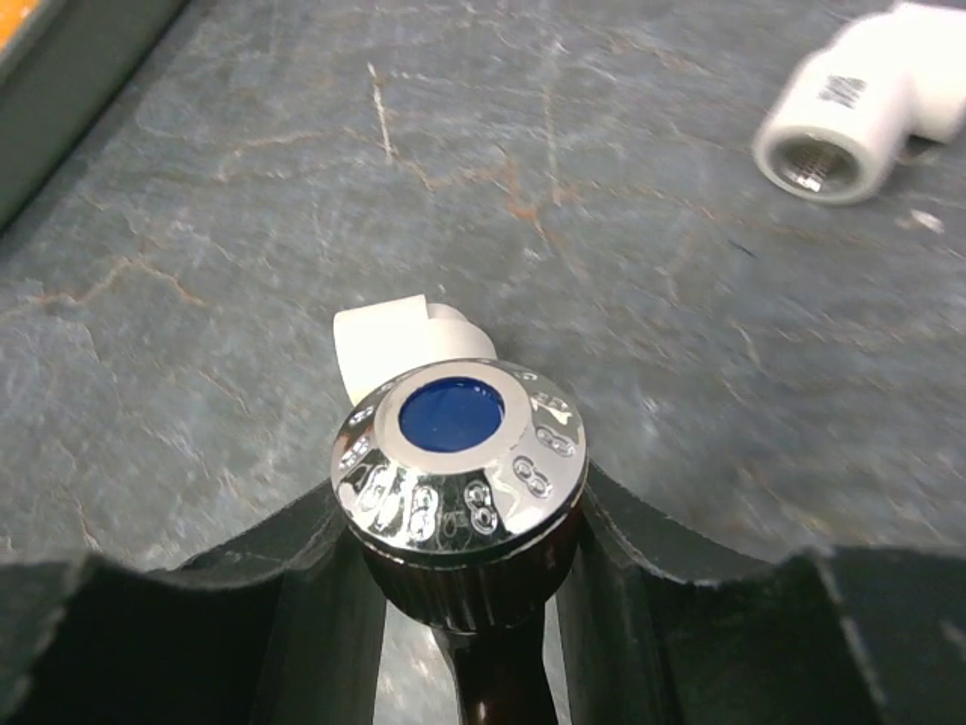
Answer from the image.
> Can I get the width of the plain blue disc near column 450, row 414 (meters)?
0.016 m.
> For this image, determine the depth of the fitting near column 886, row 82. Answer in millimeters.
165 mm.
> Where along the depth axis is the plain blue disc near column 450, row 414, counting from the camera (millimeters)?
90 mm.
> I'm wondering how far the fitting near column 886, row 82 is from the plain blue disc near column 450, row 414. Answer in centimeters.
16.6 cm.
